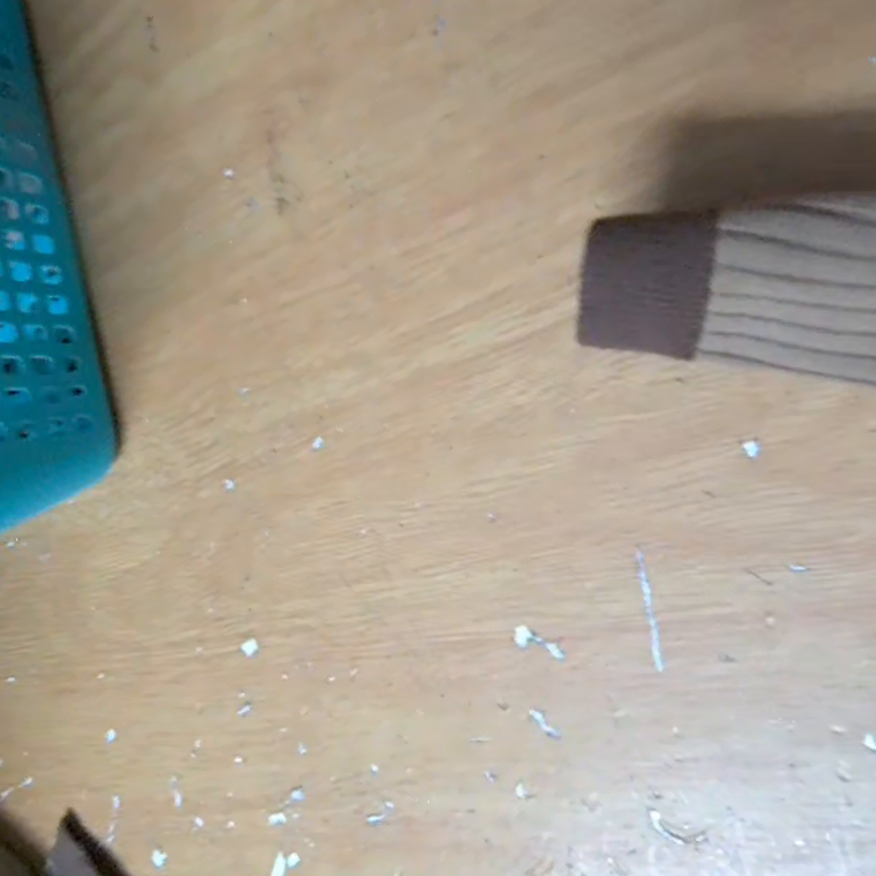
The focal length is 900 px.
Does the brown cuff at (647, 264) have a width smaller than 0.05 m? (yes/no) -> Yes
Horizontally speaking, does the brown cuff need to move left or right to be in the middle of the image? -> left
